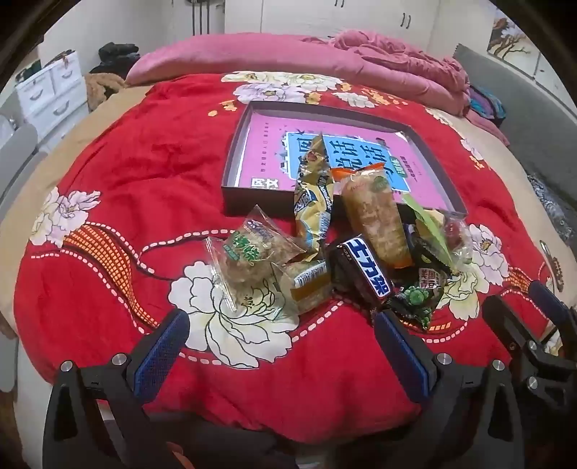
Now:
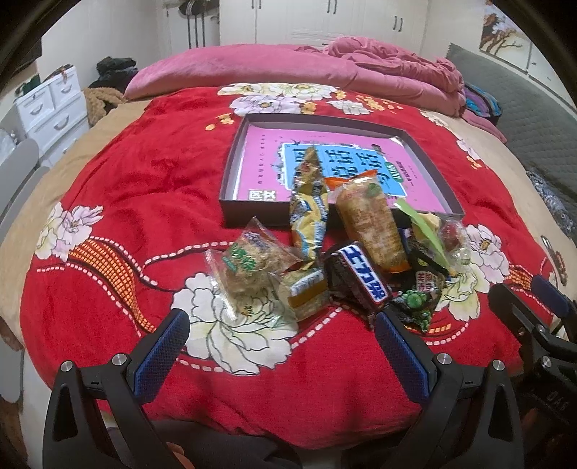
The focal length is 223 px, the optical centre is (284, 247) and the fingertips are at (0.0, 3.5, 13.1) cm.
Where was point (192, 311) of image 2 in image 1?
[190, 301]
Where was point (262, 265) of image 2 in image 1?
[265, 255]
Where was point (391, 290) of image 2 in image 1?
[394, 286]
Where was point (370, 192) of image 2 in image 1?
[377, 185]
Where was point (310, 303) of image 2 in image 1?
[312, 295]
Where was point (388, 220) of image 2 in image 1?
[394, 215]
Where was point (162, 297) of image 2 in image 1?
[159, 286]
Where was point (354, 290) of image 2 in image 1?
[357, 284]
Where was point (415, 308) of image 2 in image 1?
[417, 305]
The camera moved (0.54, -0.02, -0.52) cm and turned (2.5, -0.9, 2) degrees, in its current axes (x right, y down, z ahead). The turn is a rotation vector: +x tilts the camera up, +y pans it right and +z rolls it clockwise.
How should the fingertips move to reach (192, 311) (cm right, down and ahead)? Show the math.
Same point in image 1: (190, 301)
Lens distortion: small
Corrected for the turn = (190, 301) rotated by (-2.5, 0.9, -2) degrees = (195, 314)
Shift in x = 195 - 192 = 3 px, too small to triangulate
Estimated depth ≈ 16.2 cm
Right of the camera ≈ -7.3 cm
Down from the camera ≈ 5.1 cm
From the fingertips = (right, down, depth) - fingertips = (-7.3, 5.1, 16.2) - (0.0, 3.5, 13.1) = (-7.3, 1.6, 3.1) cm
Between the fingers? no
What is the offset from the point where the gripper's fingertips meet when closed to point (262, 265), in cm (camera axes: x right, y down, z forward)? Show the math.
Same point in image 1: (265, 255)
Lens distortion: small
Corrected for the turn = (265, 255) rotated by (-2.5, 0.9, -2) degrees = (269, 265)
Shift in x = 269 - 262 = 7 px, too small to triangulate
Estimated depth ≈ 16.8 cm
Right of the camera = (x - centre x) · depth / focal length = (262 - 284) · 16.8 / 223 = -1.7 cm
Down from the camera = (y - centre y) · depth / focal length = (265 - 247) · 16.8 / 223 = 1.4 cm
From the fingertips = (right, down, depth) - fingertips = (-1.7, 1.4, 16.8) - (0.0, 3.5, 13.1) = (-1.7, -2.1, 3.7) cm
Between the fingers? no
